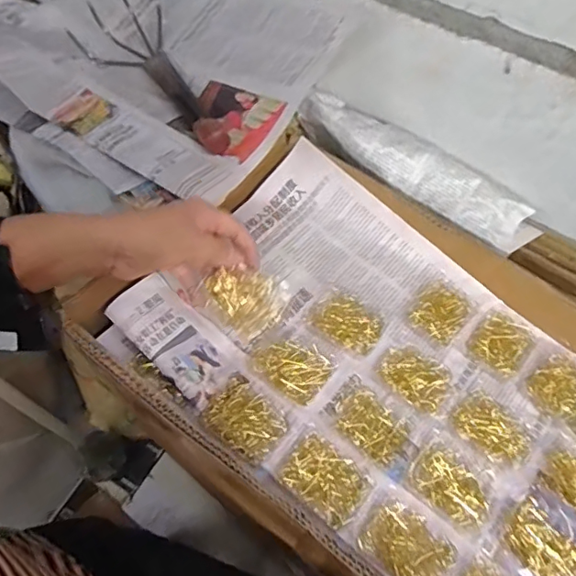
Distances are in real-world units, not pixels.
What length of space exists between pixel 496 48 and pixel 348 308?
0.307m

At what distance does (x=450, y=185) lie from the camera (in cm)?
60.4

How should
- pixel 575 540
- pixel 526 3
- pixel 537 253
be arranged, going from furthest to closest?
pixel 537 253, pixel 526 3, pixel 575 540

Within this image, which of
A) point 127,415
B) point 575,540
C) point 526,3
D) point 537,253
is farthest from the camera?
point 127,415

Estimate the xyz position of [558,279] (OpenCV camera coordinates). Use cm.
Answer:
(32.6, -1.1, 61.6)

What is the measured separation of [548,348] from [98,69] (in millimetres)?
616

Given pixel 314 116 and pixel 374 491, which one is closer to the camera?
pixel 374 491

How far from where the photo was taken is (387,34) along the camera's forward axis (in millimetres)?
565

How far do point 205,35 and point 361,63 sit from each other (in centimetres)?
19.4

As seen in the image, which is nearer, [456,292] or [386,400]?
[386,400]

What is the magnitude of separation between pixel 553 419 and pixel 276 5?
0.542 meters

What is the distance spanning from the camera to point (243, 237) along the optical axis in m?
0.445

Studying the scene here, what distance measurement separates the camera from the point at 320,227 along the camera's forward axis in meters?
0.570

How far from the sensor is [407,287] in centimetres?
54.6

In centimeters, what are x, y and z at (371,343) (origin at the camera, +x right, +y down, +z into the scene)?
(8.1, 5.4, 50.0)

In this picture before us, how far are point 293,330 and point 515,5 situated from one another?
37.6 centimetres

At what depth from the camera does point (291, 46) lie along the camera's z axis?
57.2 centimetres

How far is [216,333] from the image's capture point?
0.496 meters

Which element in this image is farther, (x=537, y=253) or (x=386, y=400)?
(x=537, y=253)

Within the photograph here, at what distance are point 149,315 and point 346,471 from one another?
229 millimetres

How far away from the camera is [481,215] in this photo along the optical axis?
59.2 centimetres

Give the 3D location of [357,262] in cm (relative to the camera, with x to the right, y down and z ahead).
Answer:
(7.5, -2.7, 55.2)

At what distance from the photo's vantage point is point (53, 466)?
1032 mm
